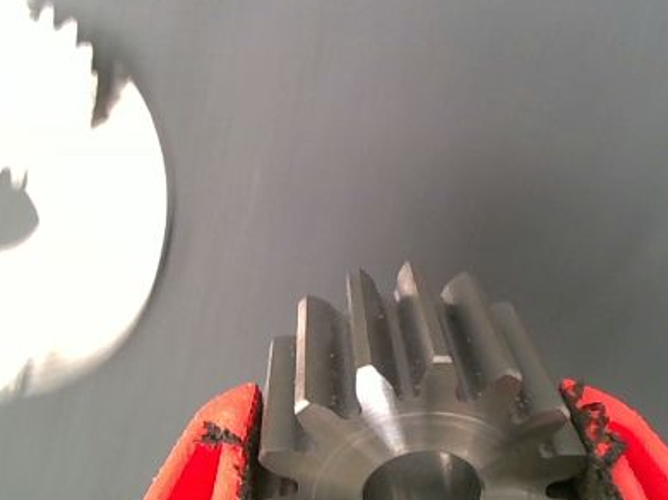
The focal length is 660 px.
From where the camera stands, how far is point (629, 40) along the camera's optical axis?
0.716 ft

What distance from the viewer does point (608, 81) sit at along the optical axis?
0.728ft

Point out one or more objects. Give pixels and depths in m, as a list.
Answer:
- smaller gear (413, 470): 0.088 m

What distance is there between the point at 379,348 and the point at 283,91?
15.8 cm

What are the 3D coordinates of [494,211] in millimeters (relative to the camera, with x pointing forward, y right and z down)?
(235, 58, -14)

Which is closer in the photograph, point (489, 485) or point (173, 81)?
point (489, 485)

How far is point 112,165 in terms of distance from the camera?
236 mm

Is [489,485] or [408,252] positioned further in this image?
[408,252]

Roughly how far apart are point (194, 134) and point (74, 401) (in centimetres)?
11.7

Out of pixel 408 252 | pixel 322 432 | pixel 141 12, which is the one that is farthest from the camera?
pixel 408 252

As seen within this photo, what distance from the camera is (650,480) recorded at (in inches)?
2.95

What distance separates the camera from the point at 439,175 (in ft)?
0.76

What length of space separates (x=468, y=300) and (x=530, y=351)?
11 mm

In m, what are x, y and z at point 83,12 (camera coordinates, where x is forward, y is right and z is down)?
(0.219, -0.084, -0.079)

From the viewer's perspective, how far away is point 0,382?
26.0 cm

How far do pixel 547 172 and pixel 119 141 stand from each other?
152 millimetres

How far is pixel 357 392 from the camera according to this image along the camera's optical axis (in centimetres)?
8.2

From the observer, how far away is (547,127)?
226 millimetres
